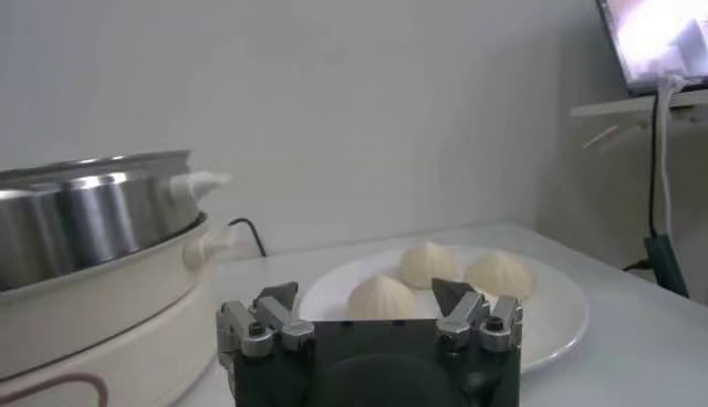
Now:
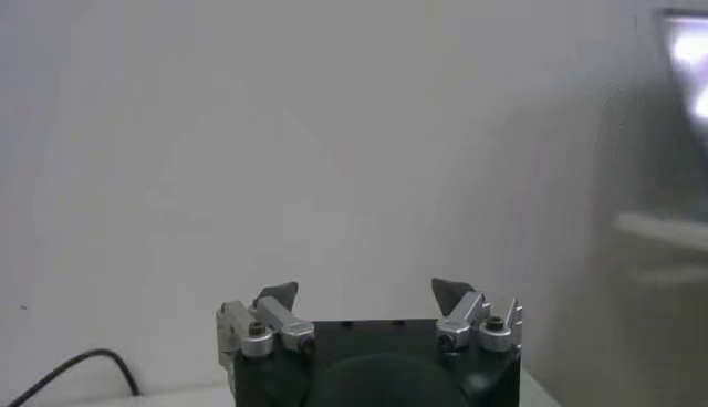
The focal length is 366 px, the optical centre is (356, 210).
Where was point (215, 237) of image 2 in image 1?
[308, 145]
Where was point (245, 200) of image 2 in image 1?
[325, 120]
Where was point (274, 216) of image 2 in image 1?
[345, 129]
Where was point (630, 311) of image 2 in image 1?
[595, 186]
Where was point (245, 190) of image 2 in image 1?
[325, 113]
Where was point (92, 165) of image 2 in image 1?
[232, 103]
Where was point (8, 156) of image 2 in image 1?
[184, 101]
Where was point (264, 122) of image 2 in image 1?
[335, 67]
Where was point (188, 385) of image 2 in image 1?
[295, 247]
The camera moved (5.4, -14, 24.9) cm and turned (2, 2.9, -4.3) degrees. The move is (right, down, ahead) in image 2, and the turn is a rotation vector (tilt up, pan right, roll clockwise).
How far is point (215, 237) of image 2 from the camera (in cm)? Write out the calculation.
Match in image 1: (308, 145)
Lens distortion: small
Without the rotation = (308, 145) rotated by (-2, -2.9, 4.3) degrees = (294, 154)
Disparity in y = 154 − 237 = -83 px
Pixels from centre = 154 − 210 = -56 px
Depth = (focal length × move down − pixels from centre × move ahead) / disparity = (366 × (-14) − (-56) × 24.9) / (-83) = (-5124 − (-1394.4)) / (-83) = -3729.6 / (-83) = 44.9 cm
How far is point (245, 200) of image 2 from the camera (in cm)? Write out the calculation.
Match in image 1: (325, 120)
Lens distortion: small
Without the rotation = (325, 120) rotated by (-2, -2.9, 4.3) degrees = (313, 130)
Disparity in y = 130 − 200 = -70 px
Pixels from centre = 130 − 210 = -80 px
Depth = (focal length × move down − pixels from centre × move ahead) / disparity = (366 × (-14) − (-80) × 24.9) / (-70) = (-5124 − (-1992)) / (-70) = -3132 / (-70) = 44.7 cm
